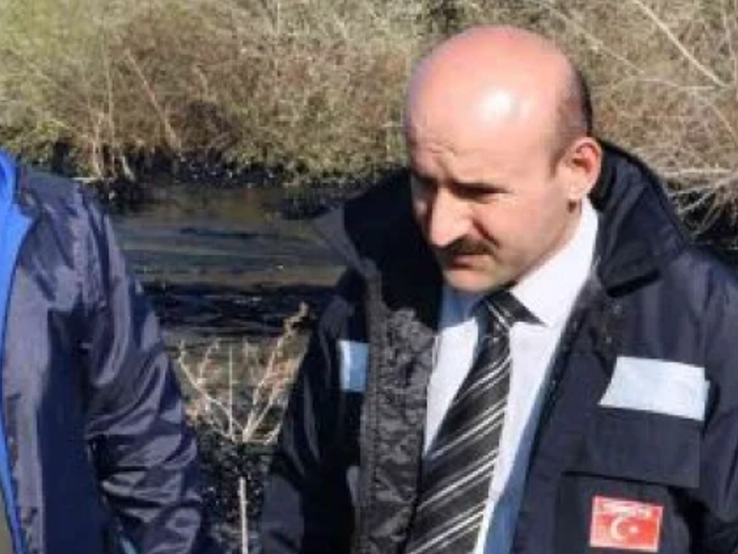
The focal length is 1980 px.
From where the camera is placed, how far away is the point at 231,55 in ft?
79.5

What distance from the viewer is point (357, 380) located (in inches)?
111

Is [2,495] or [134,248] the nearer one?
[2,495]

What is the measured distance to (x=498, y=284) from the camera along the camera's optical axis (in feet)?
8.75

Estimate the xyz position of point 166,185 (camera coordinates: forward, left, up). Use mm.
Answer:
(23812, 2447, 1102)

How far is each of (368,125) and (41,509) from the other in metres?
19.7

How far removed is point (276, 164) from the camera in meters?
23.8

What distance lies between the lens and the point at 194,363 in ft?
42.7

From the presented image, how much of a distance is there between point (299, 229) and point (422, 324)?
57.0 feet

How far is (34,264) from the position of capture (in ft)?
11.2

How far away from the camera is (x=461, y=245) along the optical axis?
2.61 m

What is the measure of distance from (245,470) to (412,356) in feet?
23.0

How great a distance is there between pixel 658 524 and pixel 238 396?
949 cm

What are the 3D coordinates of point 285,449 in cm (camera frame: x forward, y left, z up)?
(296, 12, -26)

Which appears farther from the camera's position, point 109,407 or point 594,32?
point 594,32

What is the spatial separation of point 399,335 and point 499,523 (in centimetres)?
30

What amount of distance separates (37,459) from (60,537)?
146 mm

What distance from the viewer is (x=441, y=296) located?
9.07ft

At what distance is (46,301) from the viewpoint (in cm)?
340

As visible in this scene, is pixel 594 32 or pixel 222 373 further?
pixel 594 32

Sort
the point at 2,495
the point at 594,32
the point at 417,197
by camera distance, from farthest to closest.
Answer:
the point at 594,32, the point at 2,495, the point at 417,197

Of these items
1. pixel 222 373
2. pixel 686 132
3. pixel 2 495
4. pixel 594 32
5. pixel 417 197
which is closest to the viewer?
pixel 417 197

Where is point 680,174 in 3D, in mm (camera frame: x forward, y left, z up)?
(16714, -2636, 862)
